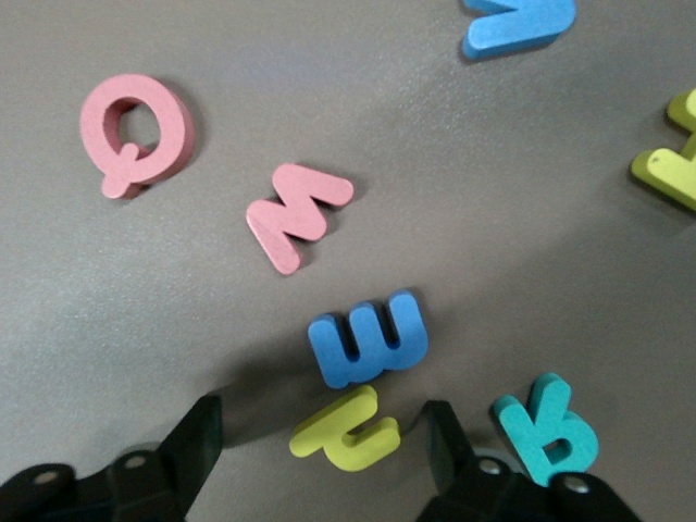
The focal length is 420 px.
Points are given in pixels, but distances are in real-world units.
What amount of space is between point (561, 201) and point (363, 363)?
8.3 cm

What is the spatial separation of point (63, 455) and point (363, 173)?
0.478 feet

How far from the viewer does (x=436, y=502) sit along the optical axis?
0.287 feet

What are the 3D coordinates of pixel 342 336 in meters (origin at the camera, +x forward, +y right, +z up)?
(0.142, -0.003, -0.024)

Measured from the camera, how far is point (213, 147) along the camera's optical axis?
136mm

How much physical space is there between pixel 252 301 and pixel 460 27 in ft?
0.36

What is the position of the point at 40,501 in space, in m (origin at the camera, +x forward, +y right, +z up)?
(0.092, -0.068, -0.052)

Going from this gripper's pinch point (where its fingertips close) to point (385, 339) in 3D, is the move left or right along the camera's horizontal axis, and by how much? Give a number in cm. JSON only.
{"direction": "right", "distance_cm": 2.2}

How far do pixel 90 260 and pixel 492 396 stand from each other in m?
0.14

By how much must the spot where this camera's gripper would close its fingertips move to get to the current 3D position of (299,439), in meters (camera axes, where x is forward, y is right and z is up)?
(-0.024, -0.007, 0.004)

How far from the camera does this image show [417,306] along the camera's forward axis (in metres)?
0.13

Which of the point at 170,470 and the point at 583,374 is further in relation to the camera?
the point at 583,374

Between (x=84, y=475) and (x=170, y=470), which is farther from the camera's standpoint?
(x=84, y=475)

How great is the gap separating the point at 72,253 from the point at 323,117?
0.10 m

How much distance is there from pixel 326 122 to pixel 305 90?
1.2 centimetres

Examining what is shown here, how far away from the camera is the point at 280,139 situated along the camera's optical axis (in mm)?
135

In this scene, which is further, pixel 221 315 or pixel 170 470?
pixel 221 315

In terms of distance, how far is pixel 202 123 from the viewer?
0.14m

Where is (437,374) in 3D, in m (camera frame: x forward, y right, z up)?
(0.144, 0.030, -0.037)

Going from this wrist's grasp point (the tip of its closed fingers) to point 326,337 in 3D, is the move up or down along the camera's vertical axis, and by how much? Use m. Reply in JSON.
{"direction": "up", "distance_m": 0.039}

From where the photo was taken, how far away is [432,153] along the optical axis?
0.443 feet

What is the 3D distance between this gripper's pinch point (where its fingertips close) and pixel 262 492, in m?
0.03

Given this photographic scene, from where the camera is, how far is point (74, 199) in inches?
5.45

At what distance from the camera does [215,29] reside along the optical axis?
131mm

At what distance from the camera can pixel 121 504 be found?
3.43 inches
